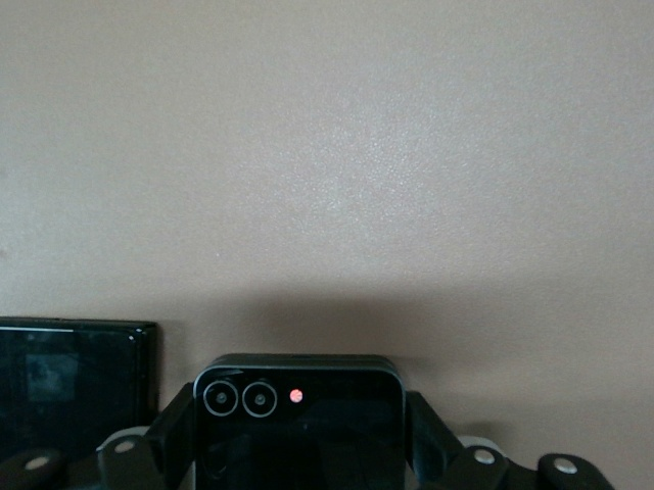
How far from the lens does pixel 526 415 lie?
0.469 ft

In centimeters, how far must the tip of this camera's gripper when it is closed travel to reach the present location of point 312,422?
3.6

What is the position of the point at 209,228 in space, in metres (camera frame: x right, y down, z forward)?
(-0.045, -0.008, 0.149)

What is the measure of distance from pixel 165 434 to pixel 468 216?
4.81 inches

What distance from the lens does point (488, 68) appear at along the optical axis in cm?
14.2

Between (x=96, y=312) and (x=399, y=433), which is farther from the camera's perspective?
(x=96, y=312)

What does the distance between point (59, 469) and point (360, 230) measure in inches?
4.38

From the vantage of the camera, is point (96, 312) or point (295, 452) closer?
point (295, 452)

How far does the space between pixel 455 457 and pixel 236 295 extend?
0.09 meters

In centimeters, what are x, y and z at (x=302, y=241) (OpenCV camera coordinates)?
(-1.0, -0.3, 14.7)

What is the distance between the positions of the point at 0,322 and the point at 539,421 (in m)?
0.20

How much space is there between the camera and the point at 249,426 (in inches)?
5.10

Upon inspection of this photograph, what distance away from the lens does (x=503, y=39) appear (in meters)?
0.14

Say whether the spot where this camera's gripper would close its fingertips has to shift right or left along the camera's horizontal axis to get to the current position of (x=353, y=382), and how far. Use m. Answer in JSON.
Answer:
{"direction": "right", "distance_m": 0.018}

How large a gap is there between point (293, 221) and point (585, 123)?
0.11m

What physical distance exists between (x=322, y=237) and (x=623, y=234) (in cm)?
10.8

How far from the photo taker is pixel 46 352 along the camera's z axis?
5.57 inches

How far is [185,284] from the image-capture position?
0.15 metres

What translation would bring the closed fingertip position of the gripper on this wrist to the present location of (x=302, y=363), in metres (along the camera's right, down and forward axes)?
(0.001, -0.024, -0.032)

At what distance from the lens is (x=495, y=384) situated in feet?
0.47

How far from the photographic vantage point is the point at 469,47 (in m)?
0.14

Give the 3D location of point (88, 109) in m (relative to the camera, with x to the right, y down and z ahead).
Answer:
(-0.093, -0.054, 0.151)

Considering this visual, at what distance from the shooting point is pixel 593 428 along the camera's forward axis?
14.1 cm
